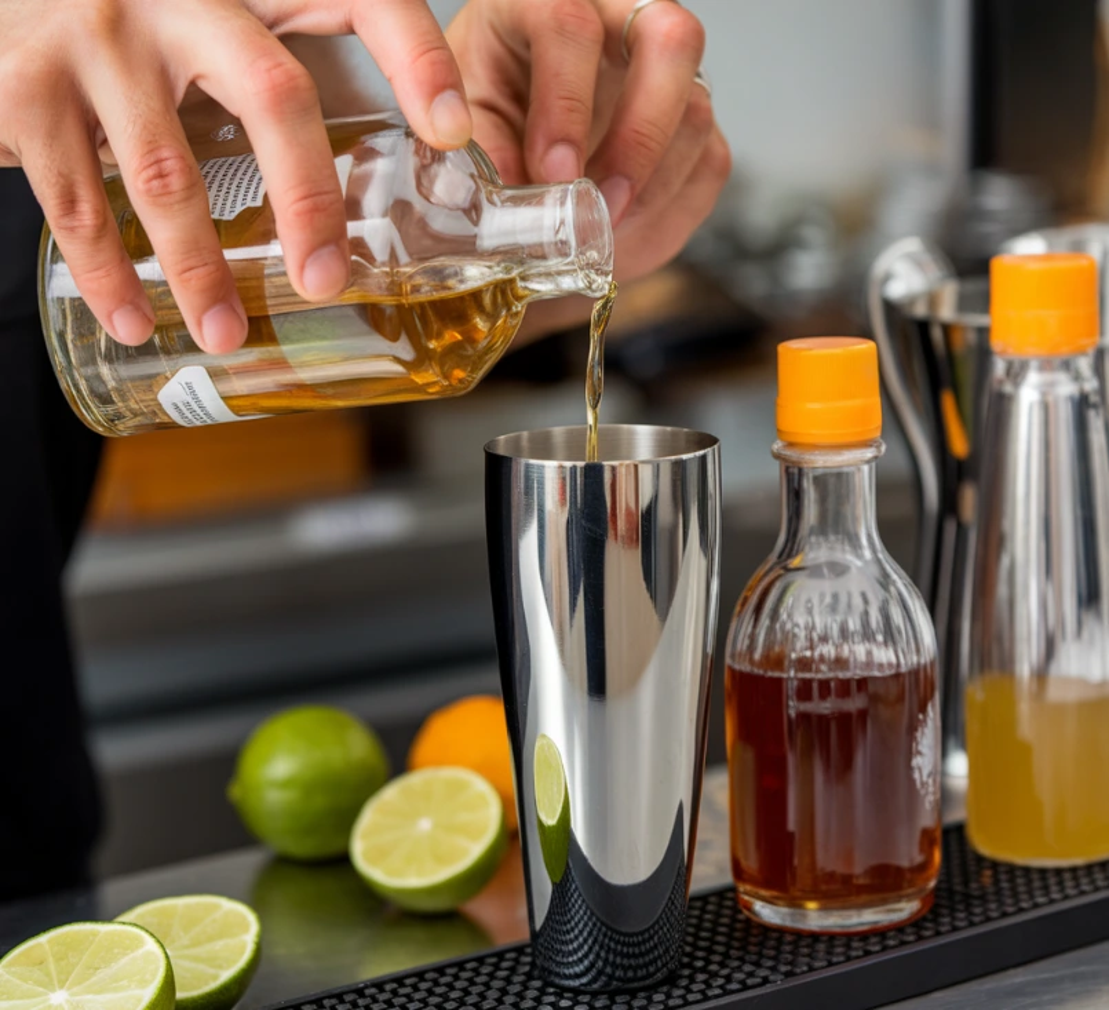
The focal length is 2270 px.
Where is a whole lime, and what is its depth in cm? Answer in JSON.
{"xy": [307, 780], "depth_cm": 81.3}
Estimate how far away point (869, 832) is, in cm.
72.0
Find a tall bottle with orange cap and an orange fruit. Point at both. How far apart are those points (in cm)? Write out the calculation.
Tall bottle with orange cap: at (832, 677), depth ≈ 71.3 cm
Orange fruit: at (470, 744), depth ≈ 84.8 cm
Difference in the image plane ≈ 12.4 cm
Depth difference = 84.8 - 71.3 = 13.5 cm
Straight-line distance = sqrt(difference in the image plane^2 + depth difference^2) = sqrt(12.4^2 + 13.5^2) = 18.3 cm
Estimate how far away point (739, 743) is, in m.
0.73
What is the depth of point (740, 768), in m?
0.73
